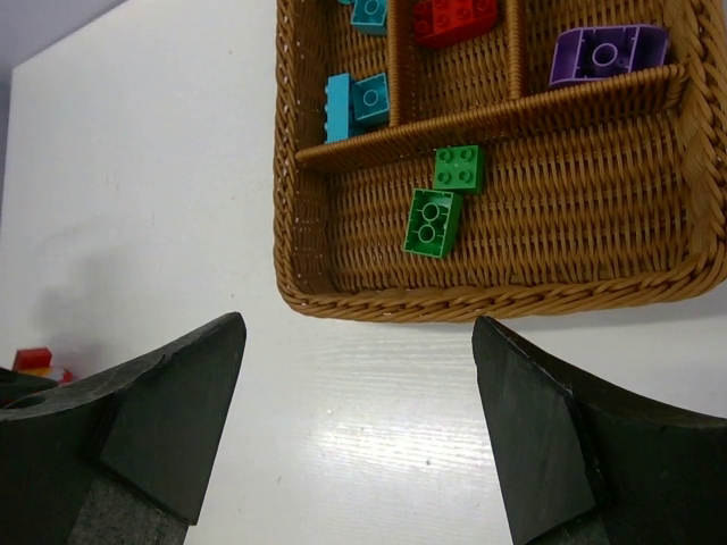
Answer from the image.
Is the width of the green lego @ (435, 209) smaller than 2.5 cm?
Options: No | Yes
No
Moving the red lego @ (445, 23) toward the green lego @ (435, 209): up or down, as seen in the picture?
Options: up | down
down
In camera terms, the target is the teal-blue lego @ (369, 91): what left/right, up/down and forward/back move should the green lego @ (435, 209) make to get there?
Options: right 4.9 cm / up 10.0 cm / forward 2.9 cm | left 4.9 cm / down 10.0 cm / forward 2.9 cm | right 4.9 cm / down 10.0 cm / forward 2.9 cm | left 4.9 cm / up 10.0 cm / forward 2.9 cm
left 4.9 cm / up 10.0 cm / forward 2.9 cm
